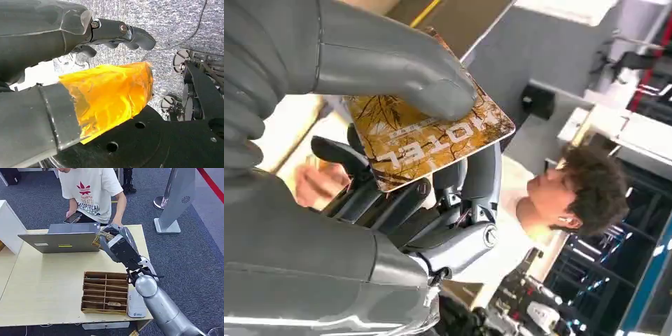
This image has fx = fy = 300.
Question: Give me the range from the camera to the surface at (x=298, y=152).
Answer: 52 cm

Question: Depth-wise, the surface at (x=571, y=138) or the surface at (x=461, y=38): which comes first?
Answer: The surface at (x=461, y=38)

Question: Between the surface at (x=544, y=293) and the surface at (x=462, y=49), which is further from where the shot was taken?
Answer: The surface at (x=544, y=293)

Question: which is deeper the surface at (x=510, y=309) or the surface at (x=292, y=177)
Answer: The surface at (x=510, y=309)

Question: Length of the straight line joining the surface at (x=461, y=38) and the surface at (x=462, y=49)?
Answer: 3 cm

